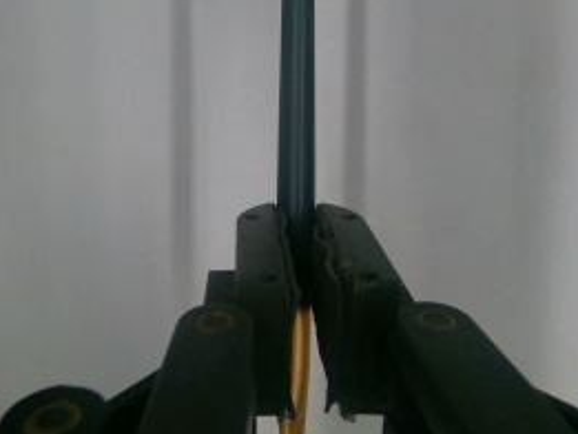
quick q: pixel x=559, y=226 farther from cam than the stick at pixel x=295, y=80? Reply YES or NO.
YES
